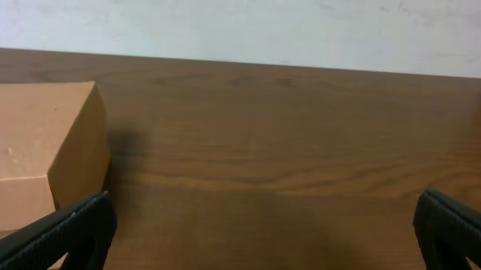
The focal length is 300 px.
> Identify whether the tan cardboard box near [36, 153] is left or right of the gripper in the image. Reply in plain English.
Relative to my fingers, the tan cardboard box near [36, 153] is on my left.
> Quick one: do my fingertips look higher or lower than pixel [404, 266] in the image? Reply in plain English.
In the image, the fingertips appear higher than pixel [404, 266].
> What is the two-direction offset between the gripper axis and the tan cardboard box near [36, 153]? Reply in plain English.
To line the gripper up with the tan cardboard box near [36, 153] in its own frame, it should move 14.9 cm to the left and 4.1 cm down.
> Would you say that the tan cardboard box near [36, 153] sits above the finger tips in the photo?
Yes.
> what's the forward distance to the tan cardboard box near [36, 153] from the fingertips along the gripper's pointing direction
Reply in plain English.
Depth-wise, along the approach, the tan cardboard box near [36, 153] lies in front of the fingers by 9.5 cm.
